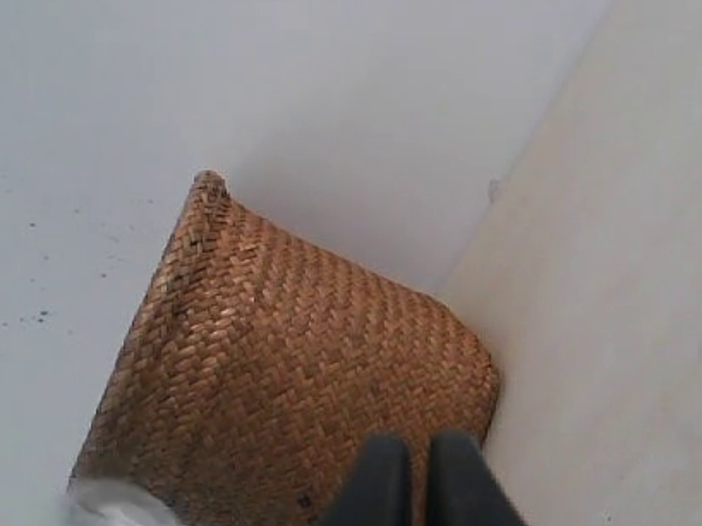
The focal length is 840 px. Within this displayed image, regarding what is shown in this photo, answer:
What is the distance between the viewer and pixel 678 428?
38.1cm

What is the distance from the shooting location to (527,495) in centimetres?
49.2

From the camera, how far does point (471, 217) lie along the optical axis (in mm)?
740

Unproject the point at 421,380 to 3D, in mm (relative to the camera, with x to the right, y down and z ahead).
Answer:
(46, 78, 554)

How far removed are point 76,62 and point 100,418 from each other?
0.303 meters

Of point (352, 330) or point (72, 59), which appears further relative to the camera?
point (72, 59)

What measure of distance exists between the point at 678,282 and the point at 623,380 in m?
0.059

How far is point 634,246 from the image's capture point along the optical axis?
0.477 m

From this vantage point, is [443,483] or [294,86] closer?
[443,483]

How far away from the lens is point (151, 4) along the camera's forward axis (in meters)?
0.643

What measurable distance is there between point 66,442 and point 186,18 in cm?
48.1

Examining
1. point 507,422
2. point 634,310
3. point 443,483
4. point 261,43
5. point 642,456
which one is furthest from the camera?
point 261,43

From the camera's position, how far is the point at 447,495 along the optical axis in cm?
9.6

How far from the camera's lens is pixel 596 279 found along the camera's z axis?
1.659ft

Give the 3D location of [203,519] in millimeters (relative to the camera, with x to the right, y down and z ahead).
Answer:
(-95, 167, 559)

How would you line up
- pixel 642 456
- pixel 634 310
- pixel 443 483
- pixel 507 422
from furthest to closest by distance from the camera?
pixel 507 422 → pixel 634 310 → pixel 642 456 → pixel 443 483

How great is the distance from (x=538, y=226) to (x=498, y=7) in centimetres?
16.8

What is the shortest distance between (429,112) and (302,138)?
10.6cm

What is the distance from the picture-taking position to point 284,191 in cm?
72.9

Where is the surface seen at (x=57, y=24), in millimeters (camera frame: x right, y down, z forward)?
(-217, -177, 655)

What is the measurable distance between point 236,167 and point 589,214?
309mm

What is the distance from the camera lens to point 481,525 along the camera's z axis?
0.089 metres

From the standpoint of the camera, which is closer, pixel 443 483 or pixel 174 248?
pixel 443 483
